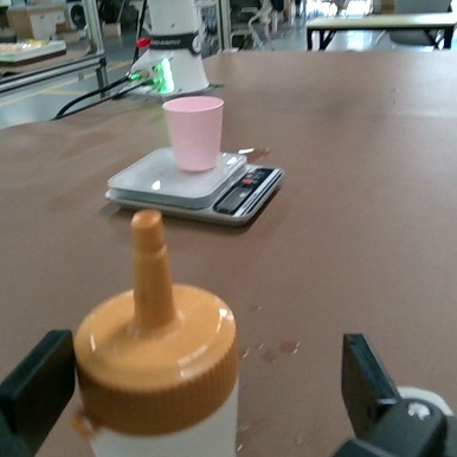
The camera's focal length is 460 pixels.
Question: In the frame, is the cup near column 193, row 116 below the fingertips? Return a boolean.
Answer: False

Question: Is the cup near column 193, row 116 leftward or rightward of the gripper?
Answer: left

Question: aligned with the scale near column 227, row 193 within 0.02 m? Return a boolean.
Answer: True

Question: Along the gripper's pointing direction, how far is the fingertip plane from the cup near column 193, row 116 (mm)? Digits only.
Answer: 398

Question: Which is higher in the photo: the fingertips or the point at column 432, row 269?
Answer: The point at column 432, row 269

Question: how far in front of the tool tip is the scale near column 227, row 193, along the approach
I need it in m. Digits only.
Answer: 0.399

